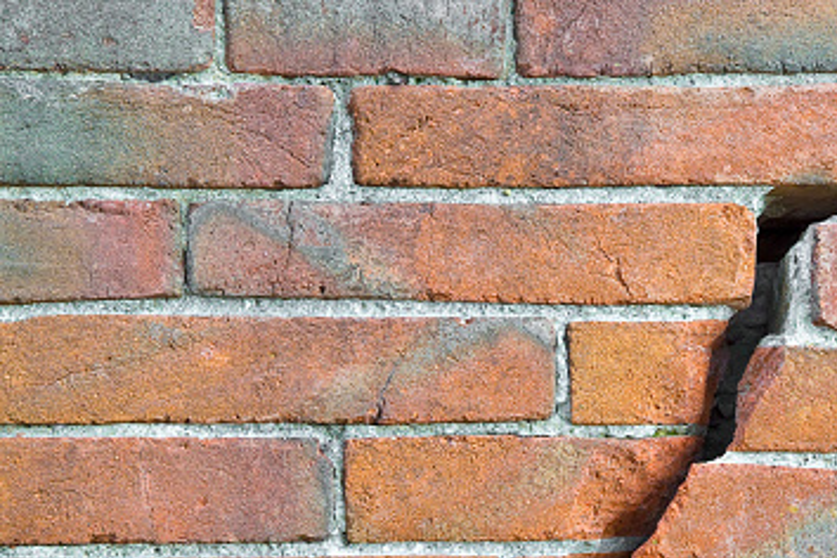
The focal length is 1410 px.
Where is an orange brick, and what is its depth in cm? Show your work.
Position in the image: (476, 254)
Opposite edges: (192, 249), (750, 254)
Size in pixels = √((750 − 192)² + (254 − 249)²) = 558 px
Physical size ≈ 21.3 cm
Distance from the camera = focal length × physical size ÷ size in pixels = 1410 × 21.3 ÷ 558 = 53.8 cm
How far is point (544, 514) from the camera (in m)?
0.540
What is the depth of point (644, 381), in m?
0.539
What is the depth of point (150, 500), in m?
0.534
